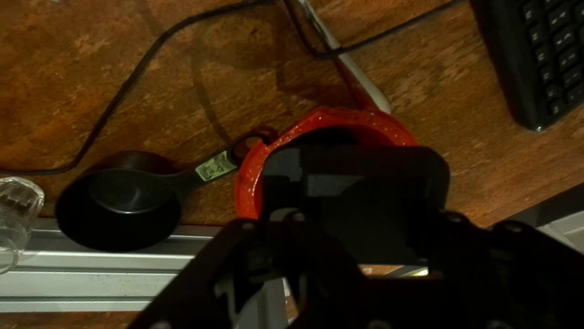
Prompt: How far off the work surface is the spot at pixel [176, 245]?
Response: It's 1.1 in up.

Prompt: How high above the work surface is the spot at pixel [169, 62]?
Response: Its height is 0.0 in.

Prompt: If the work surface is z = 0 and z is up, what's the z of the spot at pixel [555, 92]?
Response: It's 0.9 in up.

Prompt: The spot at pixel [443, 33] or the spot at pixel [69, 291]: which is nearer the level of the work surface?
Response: The spot at pixel [443, 33] is lower.

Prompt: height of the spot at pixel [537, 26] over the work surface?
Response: Its height is 0.9 in.

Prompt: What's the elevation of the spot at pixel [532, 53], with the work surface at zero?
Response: It's 0.8 in up.

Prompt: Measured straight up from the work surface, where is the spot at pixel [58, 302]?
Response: Its height is 1.6 in.

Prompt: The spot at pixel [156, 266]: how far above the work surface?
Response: Its height is 1.6 in.

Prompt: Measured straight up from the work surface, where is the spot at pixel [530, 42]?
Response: Its height is 0.9 in.

